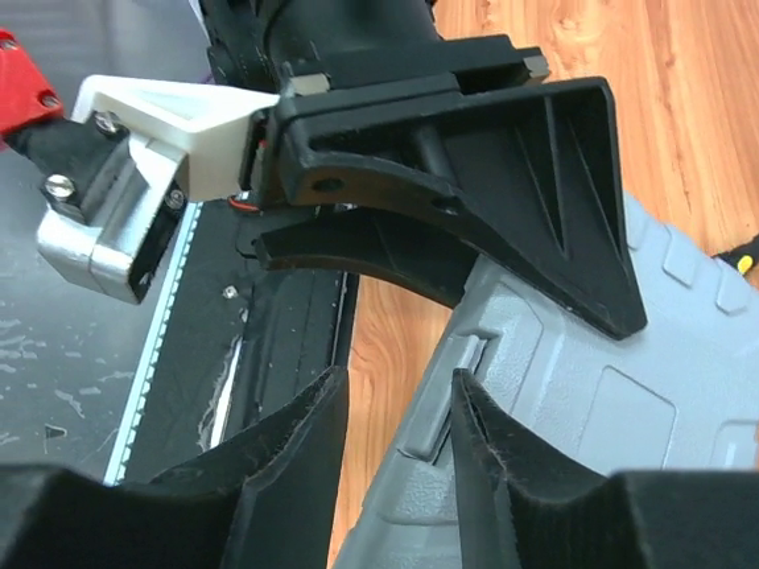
[request] Want the grey case at (673, 396) closer to the image centre? Push it from which side, right or left?
[reply] right
[request] Where should a highlight box go to cover the grey case at (673, 396), left or right?
[reply] right
